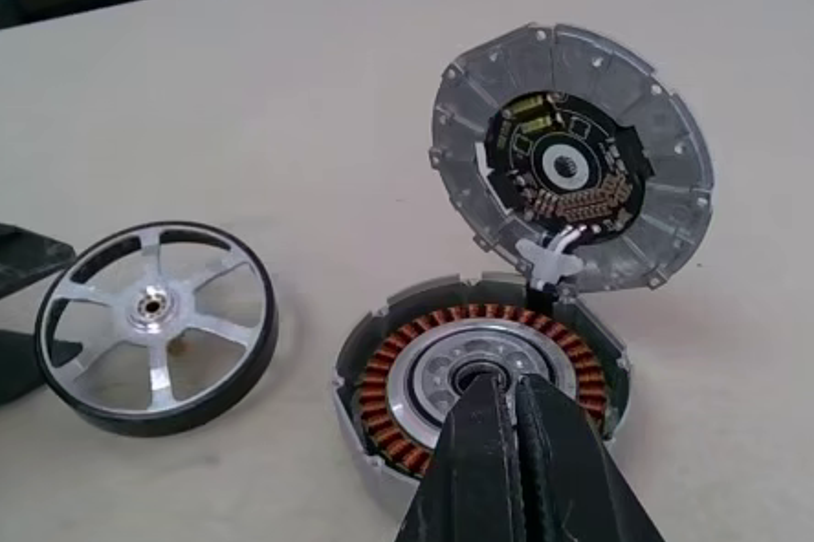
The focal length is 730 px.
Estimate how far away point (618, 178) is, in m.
0.217
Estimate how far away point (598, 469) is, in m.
0.075
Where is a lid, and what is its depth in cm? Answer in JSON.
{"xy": [576, 169], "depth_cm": 22.4}
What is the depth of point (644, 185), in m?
0.212
